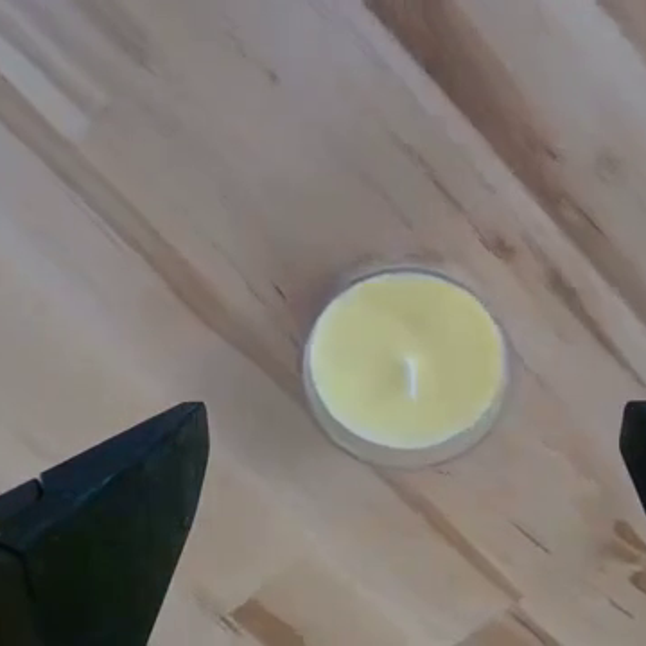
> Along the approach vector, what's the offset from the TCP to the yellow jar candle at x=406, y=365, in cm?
The yellow jar candle at x=406, y=365 is 3.5 cm ahead.
